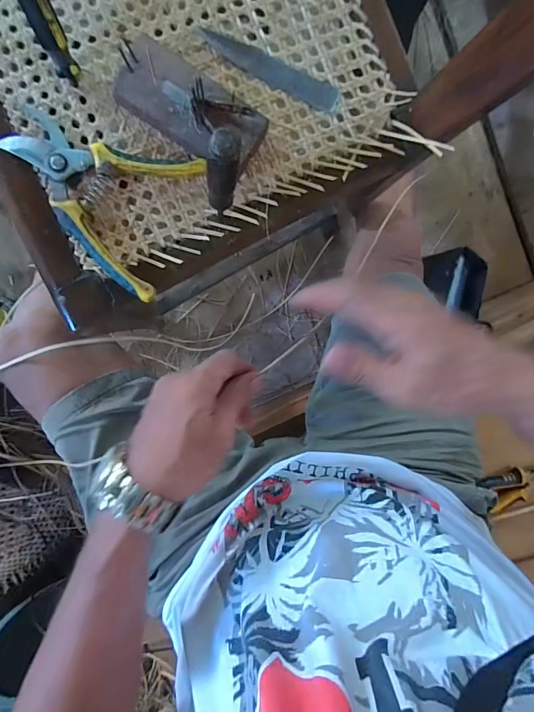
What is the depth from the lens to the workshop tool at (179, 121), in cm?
32.9
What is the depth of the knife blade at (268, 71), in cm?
34.1
